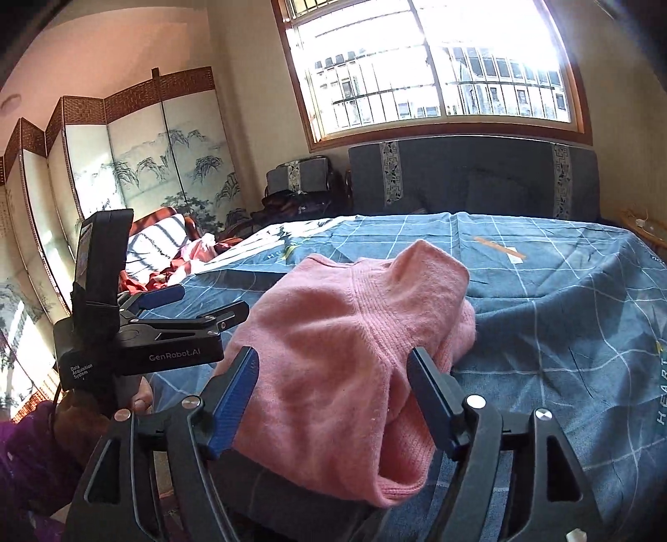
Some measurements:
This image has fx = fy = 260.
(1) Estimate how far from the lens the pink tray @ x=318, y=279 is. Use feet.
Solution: I can't find the pink tray in this picture.
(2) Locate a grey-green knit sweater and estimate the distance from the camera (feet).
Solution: The camera can't see the grey-green knit sweater from here.
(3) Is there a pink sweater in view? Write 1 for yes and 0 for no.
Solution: 1
